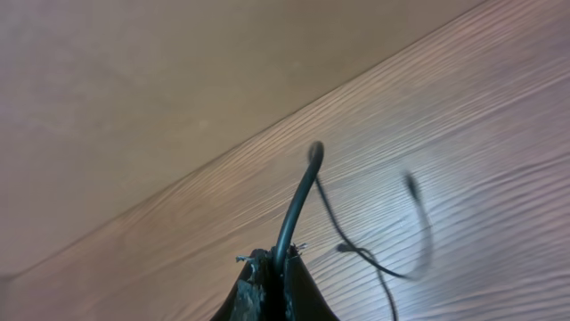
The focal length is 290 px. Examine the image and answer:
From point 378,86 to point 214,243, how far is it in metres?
0.422

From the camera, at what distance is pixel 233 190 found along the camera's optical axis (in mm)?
578

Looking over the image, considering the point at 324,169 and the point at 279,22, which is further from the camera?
the point at 324,169

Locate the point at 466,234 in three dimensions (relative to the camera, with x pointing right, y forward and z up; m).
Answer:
(0.248, 0.386, -0.101)

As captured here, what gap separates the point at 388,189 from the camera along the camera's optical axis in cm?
44.6

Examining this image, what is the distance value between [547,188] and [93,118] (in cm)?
62.4

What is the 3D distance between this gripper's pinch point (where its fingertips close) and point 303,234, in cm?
40.6

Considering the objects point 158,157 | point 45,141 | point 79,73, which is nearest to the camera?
point 79,73

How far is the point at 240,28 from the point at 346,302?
41.5 cm

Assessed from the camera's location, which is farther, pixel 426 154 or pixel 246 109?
pixel 246 109

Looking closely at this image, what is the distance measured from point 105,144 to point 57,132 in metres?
0.069

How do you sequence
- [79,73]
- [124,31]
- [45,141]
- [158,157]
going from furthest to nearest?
[158,157]
[45,141]
[79,73]
[124,31]

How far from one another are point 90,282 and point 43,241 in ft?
0.520

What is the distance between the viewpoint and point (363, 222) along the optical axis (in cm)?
45.0

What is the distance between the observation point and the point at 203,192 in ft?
2.015

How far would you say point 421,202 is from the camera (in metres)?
0.420

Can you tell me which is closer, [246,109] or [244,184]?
[246,109]

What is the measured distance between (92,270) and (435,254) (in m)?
0.765

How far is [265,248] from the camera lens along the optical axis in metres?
0.513

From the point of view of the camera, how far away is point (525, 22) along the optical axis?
423 millimetres

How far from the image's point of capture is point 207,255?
0.566 meters

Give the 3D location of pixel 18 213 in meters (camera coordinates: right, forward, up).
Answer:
(-0.530, 0.575, -0.109)

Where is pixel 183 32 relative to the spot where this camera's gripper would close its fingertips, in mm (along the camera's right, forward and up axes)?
(-120, 257, 190)

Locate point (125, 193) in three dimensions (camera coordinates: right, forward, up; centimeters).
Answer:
(-34.7, 63.5, -7.7)

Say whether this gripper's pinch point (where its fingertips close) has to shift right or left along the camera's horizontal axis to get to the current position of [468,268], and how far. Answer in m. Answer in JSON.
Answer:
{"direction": "right", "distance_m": 0.244}

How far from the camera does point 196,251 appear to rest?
22.86 inches

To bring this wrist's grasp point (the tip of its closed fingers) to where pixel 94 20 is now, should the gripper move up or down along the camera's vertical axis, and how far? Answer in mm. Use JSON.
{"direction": "up", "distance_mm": 183}
